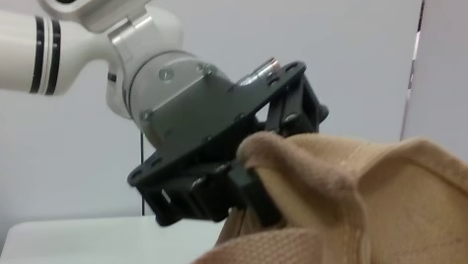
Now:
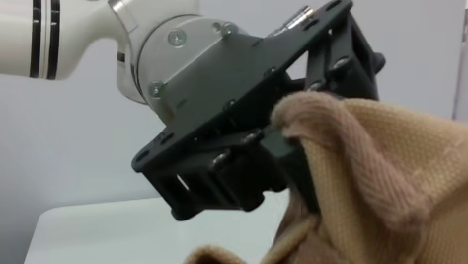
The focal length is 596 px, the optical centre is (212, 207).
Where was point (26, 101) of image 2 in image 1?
[4, 118]
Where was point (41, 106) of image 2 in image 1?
[19, 124]
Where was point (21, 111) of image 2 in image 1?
out of view
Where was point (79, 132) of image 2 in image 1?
[53, 150]
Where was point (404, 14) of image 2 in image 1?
[358, 61]
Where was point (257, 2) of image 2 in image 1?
[227, 41]
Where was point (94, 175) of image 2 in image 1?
[64, 192]
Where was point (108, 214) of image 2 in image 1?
[76, 230]
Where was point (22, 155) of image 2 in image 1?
out of view
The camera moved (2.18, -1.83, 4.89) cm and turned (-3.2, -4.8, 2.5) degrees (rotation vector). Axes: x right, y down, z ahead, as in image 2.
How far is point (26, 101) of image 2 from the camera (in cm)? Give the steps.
Same point in image 1: (4, 118)
Lens distortion: small
Corrected for the turn = (4, 118) rotated by (3.2, 4.8, -2.5) degrees = (53, 94)
Disparity in x = 53 − 26 = 27 px
Pixels from centre = 53 − 212 = -159 px
Depth = (focal length × move right − pixels from centre × move ahead) / disparity = (596 × 2.18 − (-159) × 4.89) / 27 = (1299.28 − (-777.51)) / 27 = 2076.79 / 27 = 76.9 cm
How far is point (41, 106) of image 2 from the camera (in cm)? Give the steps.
Same point in image 1: (19, 124)
Lens distortion: small
Corrected for the turn = (19, 124) rotated by (3.2, 4.8, -2.5) degrees = (67, 99)
Disparity in x = 67 − 41 = 26 px
Pixels from centre = 67 − 212 = -145 px
Depth = (focal length × move right − pixels from centre × move ahead) / disparity = (596 × 2.18 − (-145) × 4.89) / 26 = (1299.28 − (-709.05)) / 26 = 2008.33 / 26 = 77.2 cm
